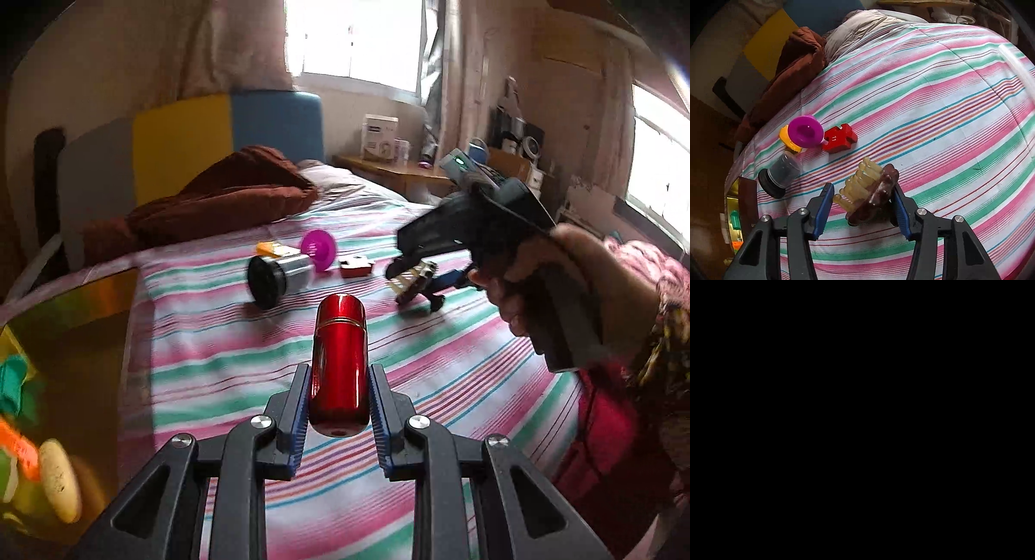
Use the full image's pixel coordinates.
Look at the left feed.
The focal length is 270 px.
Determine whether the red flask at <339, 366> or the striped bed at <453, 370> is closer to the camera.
the red flask
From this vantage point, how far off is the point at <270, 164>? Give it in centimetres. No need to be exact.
51 cm
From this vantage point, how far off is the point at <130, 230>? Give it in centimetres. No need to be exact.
37 cm
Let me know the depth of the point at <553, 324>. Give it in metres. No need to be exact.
0.13 m
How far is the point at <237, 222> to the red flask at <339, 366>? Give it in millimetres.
408 mm
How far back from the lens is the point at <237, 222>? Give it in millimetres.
431 mm
